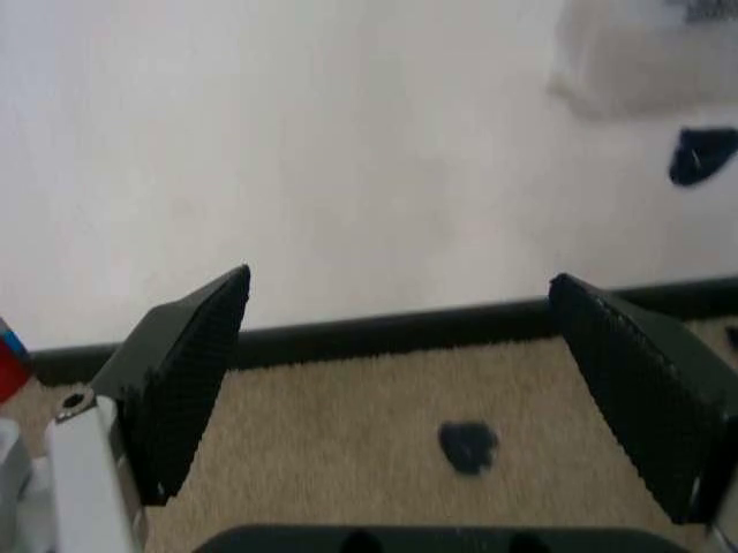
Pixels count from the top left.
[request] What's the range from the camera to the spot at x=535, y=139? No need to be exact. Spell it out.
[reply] thirty-four centimetres
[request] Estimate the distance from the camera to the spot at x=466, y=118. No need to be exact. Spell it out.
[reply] thirty-three centimetres
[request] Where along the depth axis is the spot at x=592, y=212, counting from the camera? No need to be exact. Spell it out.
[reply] thirty-eight centimetres
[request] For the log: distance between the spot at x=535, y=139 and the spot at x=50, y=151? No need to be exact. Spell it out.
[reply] forty-four centimetres
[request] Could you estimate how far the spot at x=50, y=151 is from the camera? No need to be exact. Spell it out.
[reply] thirty-three centimetres
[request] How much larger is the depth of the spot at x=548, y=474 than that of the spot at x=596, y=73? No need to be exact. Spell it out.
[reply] eight centimetres
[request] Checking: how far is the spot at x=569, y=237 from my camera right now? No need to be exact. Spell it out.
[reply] forty centimetres
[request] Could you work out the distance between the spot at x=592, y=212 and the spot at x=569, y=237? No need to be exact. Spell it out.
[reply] three centimetres
